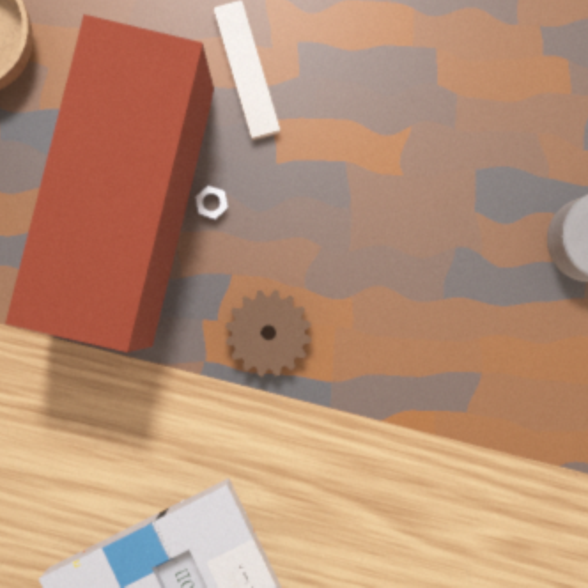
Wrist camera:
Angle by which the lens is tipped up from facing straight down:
2 deg
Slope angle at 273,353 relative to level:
0 deg
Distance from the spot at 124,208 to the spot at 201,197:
3 inches
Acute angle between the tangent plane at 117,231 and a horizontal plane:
0 deg
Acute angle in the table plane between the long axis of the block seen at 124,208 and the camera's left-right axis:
77 deg
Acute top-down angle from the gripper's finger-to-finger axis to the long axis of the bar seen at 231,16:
73 deg
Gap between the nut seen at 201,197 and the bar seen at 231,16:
1 inch
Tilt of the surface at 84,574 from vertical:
90 deg
